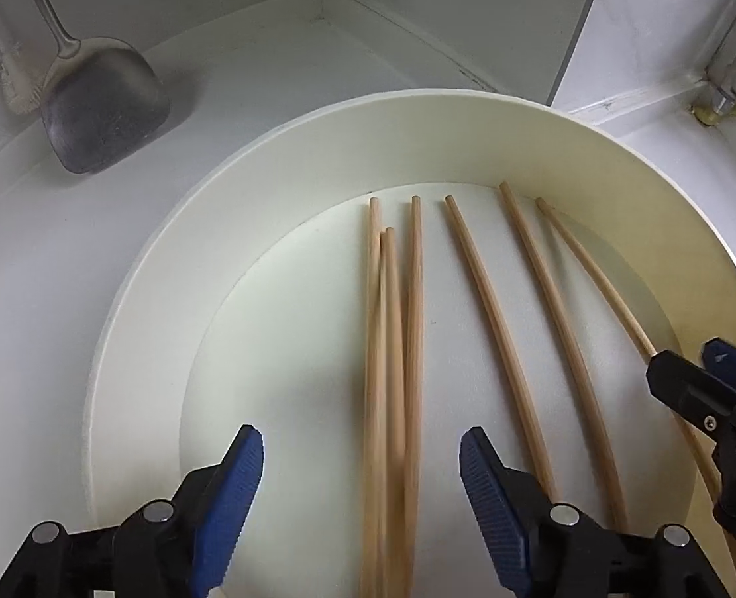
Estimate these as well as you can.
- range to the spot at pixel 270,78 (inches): 12
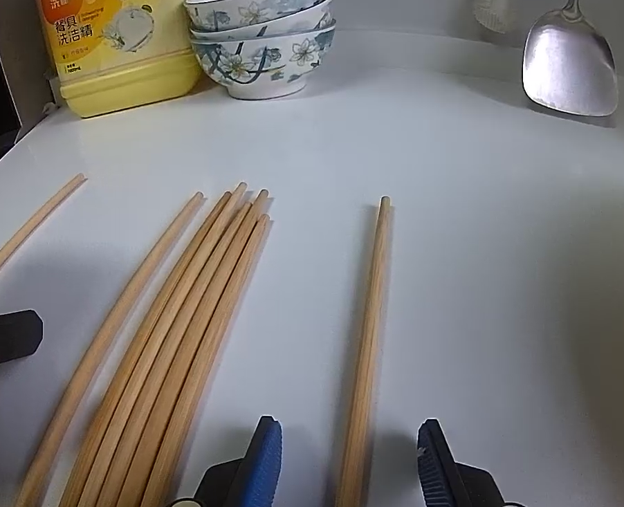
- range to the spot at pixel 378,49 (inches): 15
